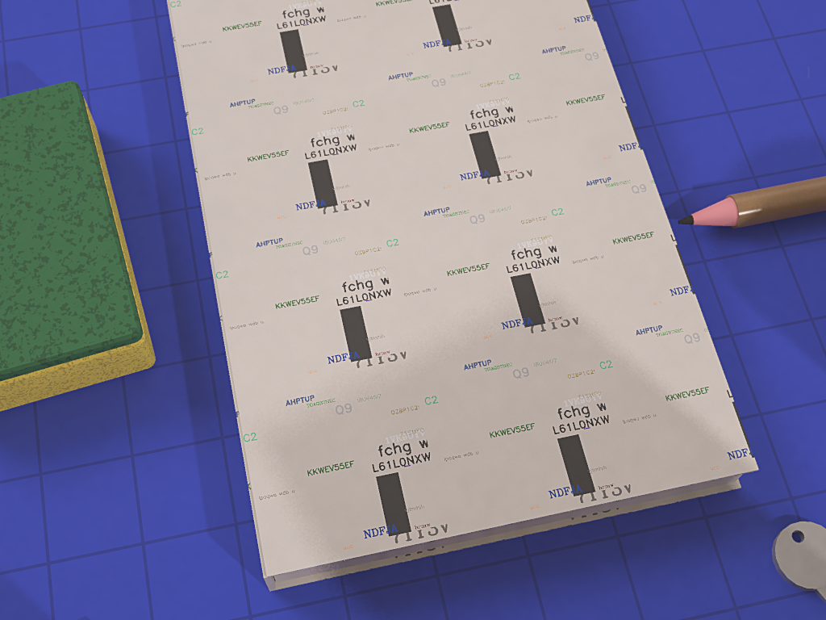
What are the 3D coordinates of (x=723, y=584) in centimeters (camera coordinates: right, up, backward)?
(9.7, -8.5, -35.5)

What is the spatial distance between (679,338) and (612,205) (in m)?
0.05

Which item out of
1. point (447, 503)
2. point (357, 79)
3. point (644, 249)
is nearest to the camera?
point (447, 503)

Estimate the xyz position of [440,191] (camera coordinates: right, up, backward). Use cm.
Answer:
(0.9, 4.0, -38.9)

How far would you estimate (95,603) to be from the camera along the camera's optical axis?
1.143 ft

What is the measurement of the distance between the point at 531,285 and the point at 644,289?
1.46 inches

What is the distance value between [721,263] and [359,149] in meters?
0.13

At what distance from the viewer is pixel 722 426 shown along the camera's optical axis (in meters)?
0.35

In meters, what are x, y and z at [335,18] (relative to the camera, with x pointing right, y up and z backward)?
(-0.029, 0.107, -0.420)

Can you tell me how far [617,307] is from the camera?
0.37 m

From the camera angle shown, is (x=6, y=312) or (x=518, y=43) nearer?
(x=6, y=312)

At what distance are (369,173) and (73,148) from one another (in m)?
0.10

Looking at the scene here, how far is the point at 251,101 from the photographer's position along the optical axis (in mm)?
403

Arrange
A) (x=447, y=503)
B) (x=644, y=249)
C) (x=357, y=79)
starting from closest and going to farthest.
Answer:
(x=447, y=503) → (x=644, y=249) → (x=357, y=79)

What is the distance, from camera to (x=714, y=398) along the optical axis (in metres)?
0.36

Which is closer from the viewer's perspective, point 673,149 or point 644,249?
point 644,249

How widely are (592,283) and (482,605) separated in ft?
0.36

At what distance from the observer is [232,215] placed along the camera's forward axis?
38.4 centimetres

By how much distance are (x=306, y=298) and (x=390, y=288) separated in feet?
0.09

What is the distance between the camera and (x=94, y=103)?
0.43 metres

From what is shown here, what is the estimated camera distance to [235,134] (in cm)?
39.7

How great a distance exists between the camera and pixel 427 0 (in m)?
0.42
